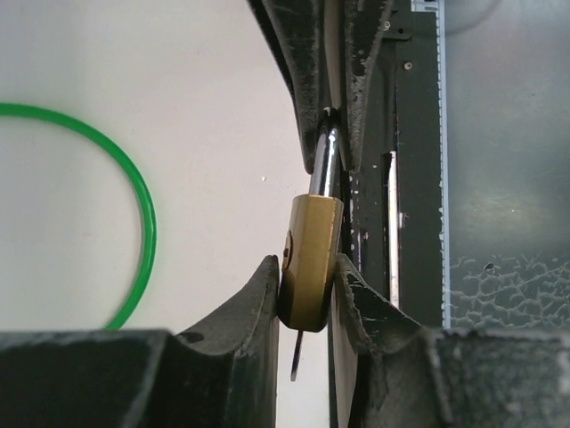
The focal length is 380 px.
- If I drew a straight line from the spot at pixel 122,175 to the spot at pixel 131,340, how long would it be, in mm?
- That's roughly 414 millimetres.
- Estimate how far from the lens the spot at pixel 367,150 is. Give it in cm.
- Depth: 45.2 centimetres.
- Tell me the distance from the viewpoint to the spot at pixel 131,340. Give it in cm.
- It's roughly 3.5 centimetres from the lens.
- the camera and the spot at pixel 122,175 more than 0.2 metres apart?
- Yep.
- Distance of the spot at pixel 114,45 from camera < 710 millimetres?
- Yep.
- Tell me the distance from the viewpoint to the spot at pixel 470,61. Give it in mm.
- Depth: 470 millimetres.
